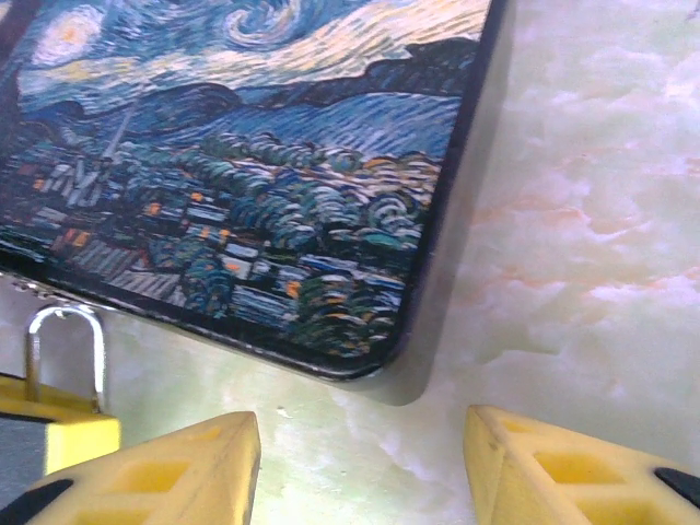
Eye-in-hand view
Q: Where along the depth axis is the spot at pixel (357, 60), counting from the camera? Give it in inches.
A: 4.7 inches
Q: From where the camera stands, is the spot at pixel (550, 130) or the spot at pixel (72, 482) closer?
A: the spot at pixel (72, 482)
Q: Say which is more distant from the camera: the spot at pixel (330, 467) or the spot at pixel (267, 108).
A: the spot at pixel (330, 467)
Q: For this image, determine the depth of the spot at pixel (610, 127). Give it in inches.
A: 7.4 inches
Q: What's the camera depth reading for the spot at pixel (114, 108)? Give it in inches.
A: 5.4 inches
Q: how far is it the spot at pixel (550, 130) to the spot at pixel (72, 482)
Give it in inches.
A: 8.2 inches
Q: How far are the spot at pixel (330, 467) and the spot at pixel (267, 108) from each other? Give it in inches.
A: 5.1 inches
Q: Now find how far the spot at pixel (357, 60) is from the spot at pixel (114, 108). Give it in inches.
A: 3.2 inches
